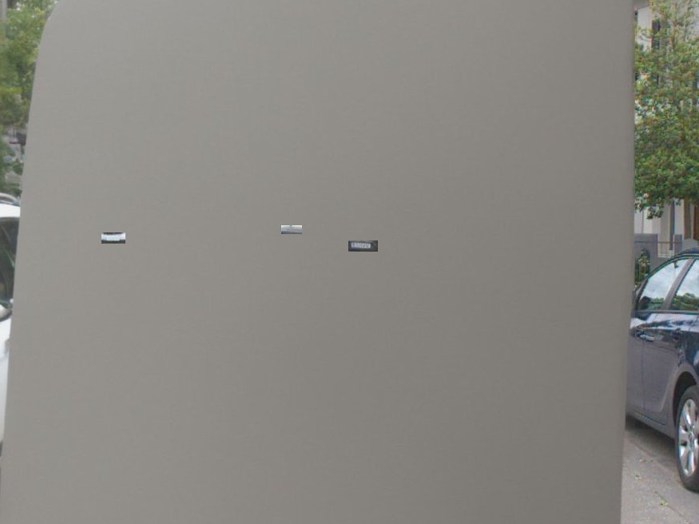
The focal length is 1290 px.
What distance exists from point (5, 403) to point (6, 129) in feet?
86.2

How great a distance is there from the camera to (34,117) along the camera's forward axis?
3268 cm

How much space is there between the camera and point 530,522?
7.03 metres

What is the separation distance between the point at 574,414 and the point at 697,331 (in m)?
2.72

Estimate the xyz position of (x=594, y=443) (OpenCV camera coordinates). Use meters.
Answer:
(1.85, 1.30, 9.69)

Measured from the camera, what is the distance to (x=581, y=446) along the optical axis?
9.58m

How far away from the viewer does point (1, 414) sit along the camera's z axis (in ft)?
22.0

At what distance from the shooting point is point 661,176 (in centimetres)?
2675

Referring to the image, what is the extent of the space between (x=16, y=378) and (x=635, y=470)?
4132mm

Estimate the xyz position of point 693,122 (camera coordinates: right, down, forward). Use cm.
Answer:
(723, -279, 2699)

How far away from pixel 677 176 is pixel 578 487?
1994 centimetres

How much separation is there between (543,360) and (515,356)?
49cm

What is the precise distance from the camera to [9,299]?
716 centimetres

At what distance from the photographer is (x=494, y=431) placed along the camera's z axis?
33.2 ft

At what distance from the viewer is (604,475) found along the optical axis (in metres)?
8.50

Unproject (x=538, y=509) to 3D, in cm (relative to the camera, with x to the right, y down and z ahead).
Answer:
(107, 133, 727)

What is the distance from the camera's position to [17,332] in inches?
280

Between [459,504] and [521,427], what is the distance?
293cm
